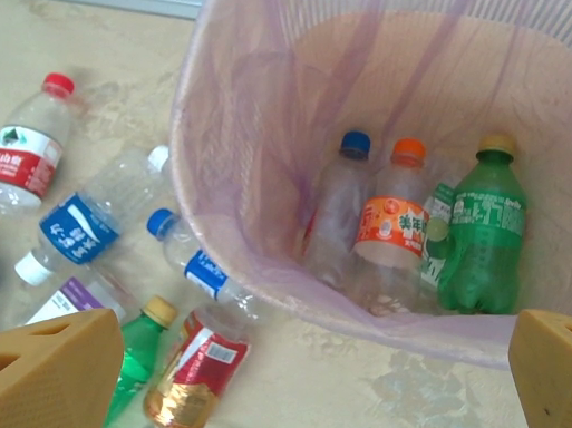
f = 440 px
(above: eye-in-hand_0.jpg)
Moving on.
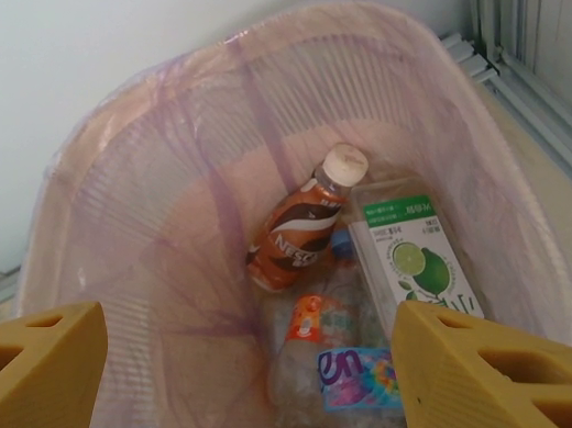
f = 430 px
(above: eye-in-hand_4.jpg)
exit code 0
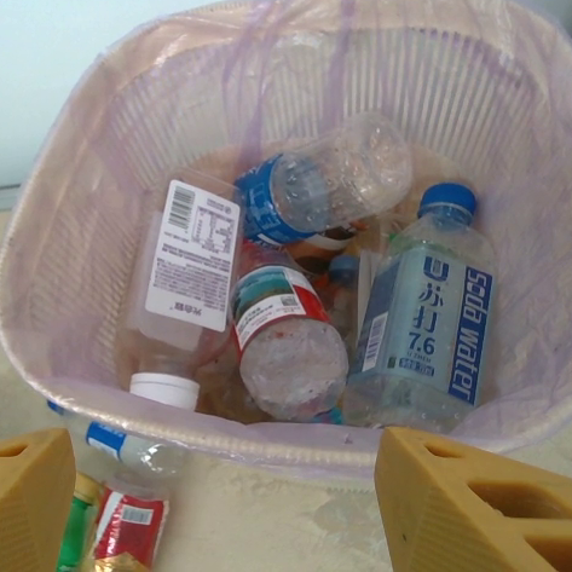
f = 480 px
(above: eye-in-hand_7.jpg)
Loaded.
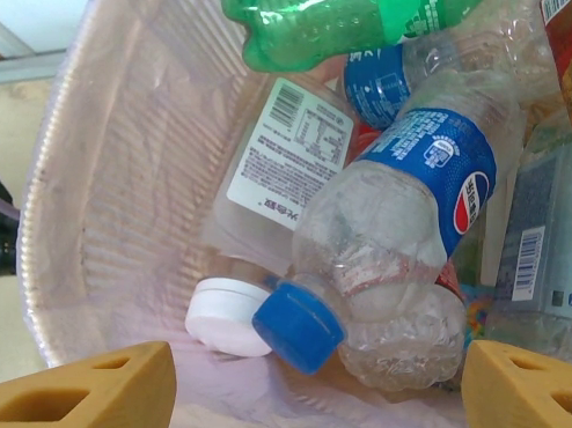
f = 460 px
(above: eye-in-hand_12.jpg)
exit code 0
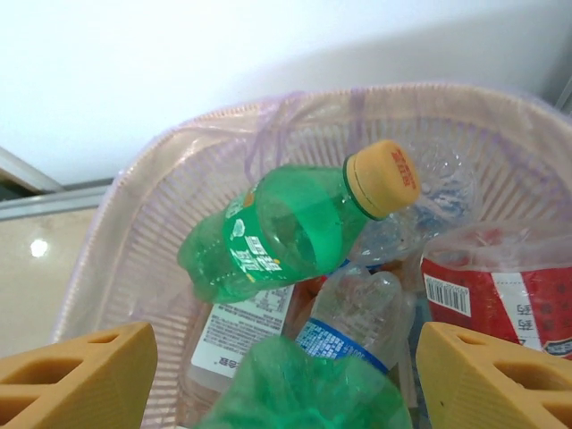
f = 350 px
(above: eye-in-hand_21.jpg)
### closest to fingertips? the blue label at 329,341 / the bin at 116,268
It's the blue label.

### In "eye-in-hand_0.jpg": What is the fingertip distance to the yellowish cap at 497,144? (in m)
About 0.349 m straight-line.

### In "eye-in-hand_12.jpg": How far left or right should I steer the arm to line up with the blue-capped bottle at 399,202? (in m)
Just about 0.029 m to the right.

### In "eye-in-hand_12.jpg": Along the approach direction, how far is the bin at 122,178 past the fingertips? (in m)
Approx. 0.099 m.

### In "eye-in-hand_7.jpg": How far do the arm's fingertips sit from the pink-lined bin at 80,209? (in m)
Distance is 0.202 m.

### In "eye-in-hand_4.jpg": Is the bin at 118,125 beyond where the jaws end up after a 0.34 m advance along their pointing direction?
no

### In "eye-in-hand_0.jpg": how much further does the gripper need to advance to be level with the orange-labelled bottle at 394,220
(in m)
I'd say 0.239 m.

